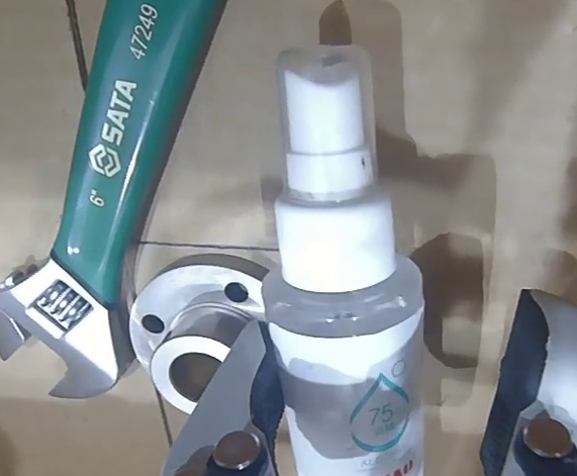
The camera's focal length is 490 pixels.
Operator: Of the point at (39, 385) and the point at (459, 215), which sits deeper in the scene?
(A) the point at (459, 215)
(B) the point at (39, 385)
Robot: B
Operator: If you measured from the camera, would the point at (193, 196) or the point at (562, 188) be closer?
(A) the point at (193, 196)
(B) the point at (562, 188)
Robot: B
Operator: depth of the point at (508, 464)
(A) 76 mm
(B) 193 mm
(C) 121 mm
Robot: A
Operator: What distance separates the point at (562, 188) from the point at (193, 196)?
(A) 53 mm
(B) 98 mm
Robot: B
Operator: Quick one: depth of the point at (14, 68)?
(A) 500 mm
(B) 267 mm
(C) 142 mm
(D) 937 mm
Robot: C
Operator: Estimate the distance between the camera and the point at (244, 15).
(A) 257 mm
(B) 125 mm
Robot: B
Operator: The point at (459, 215) to the point at (244, 15), how far?
(A) 69 mm
(B) 106 mm
(C) 30 mm
(D) 45 mm
Robot: A
Operator: Tell me the distance between the point at (14, 68) and the point at (508, 464).
(A) 239 mm
(B) 148 mm
Robot: B
